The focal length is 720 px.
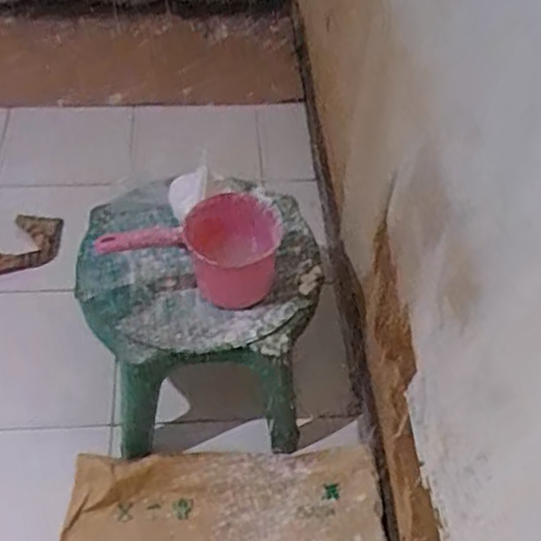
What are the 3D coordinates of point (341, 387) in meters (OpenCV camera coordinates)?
(0.123, 0.202, 1.250)

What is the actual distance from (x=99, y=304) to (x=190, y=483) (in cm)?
32.0

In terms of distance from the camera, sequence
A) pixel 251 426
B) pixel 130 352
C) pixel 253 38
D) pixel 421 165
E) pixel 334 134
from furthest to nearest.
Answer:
pixel 253 38
pixel 334 134
pixel 251 426
pixel 130 352
pixel 421 165

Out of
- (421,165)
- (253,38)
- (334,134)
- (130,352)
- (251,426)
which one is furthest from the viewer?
(253,38)

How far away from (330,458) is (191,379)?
0.857 ft

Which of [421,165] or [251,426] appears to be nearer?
[421,165]

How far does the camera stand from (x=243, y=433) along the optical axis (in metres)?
1.201

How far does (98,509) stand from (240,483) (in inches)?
8.84

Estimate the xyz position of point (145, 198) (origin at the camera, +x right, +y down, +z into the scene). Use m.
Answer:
(-0.195, -0.113, 1.134)

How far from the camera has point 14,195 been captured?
153.1cm

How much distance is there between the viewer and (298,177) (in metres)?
1.649

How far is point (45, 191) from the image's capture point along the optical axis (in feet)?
5.057

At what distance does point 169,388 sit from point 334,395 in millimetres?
286

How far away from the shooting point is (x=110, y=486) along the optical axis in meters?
1.117

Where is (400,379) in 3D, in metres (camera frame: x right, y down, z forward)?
(0.187, 0.157, 1.044)

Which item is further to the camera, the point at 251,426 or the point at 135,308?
the point at 251,426

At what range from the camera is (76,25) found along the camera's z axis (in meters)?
1.528

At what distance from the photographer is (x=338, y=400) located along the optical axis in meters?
1.248

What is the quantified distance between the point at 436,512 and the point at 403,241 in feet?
1.158

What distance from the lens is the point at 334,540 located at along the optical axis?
3.589 ft

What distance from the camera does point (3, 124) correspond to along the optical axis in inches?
56.16

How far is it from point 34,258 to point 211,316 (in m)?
0.519

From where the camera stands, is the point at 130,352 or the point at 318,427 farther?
the point at 318,427
